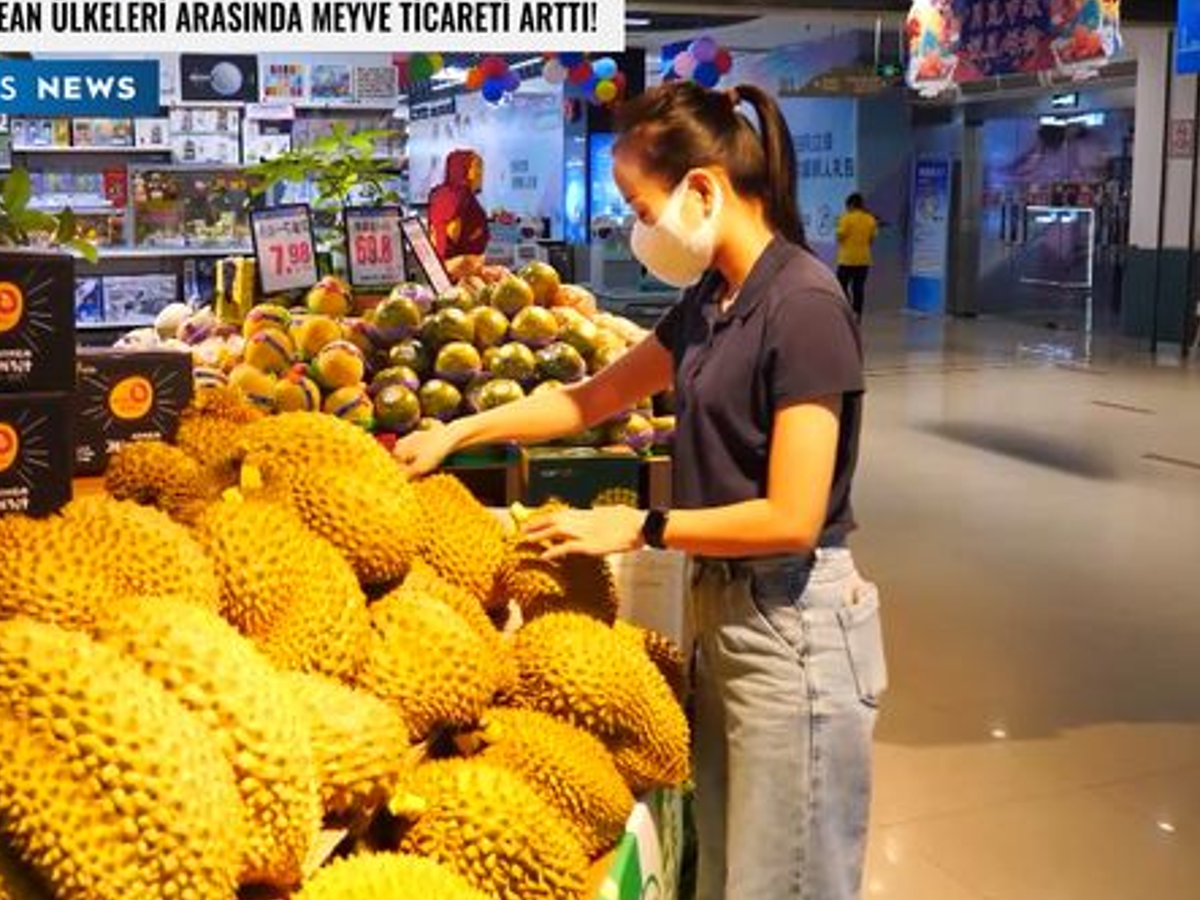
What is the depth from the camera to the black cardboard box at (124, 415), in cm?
246.7
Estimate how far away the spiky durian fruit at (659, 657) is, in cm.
207.6
